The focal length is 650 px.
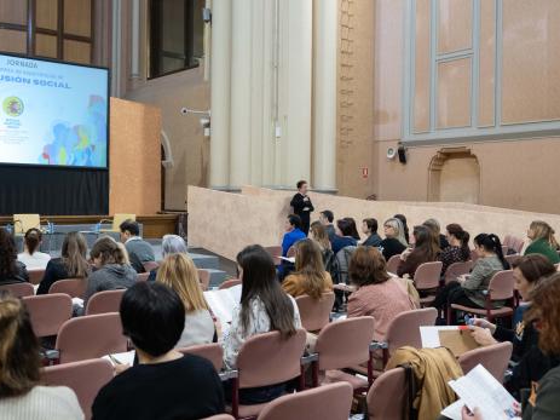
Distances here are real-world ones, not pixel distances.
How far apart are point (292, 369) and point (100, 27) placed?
1700cm

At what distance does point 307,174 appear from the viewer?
1261 centimetres

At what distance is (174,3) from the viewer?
1698 cm

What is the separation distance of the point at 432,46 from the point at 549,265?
34.9 ft

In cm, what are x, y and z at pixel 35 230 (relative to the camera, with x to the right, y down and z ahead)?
(-218, 18, 568)

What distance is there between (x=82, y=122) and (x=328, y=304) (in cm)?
860

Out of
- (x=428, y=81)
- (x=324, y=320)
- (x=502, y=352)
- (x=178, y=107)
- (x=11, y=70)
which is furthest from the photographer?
(x=178, y=107)

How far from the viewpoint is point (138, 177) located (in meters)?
13.4

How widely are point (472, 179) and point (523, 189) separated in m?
1.17

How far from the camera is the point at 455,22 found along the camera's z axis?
12.7 m

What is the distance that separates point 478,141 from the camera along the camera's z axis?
12.5m

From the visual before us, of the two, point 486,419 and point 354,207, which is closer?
point 486,419

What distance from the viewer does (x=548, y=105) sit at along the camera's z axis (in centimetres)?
1152

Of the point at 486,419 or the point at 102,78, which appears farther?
the point at 102,78

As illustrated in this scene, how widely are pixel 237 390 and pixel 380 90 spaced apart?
1189 centimetres

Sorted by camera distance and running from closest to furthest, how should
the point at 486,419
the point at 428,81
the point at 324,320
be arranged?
the point at 486,419
the point at 324,320
the point at 428,81

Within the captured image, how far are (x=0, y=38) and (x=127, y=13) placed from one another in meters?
3.42

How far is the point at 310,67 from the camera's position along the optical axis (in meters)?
12.5

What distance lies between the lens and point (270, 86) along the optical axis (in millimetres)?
12732

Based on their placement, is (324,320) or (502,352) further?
(324,320)

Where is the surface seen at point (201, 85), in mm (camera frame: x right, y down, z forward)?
(-1885, -2984, 15388)

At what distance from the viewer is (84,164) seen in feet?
39.0

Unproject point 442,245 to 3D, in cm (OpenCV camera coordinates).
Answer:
(192, 42, 778)
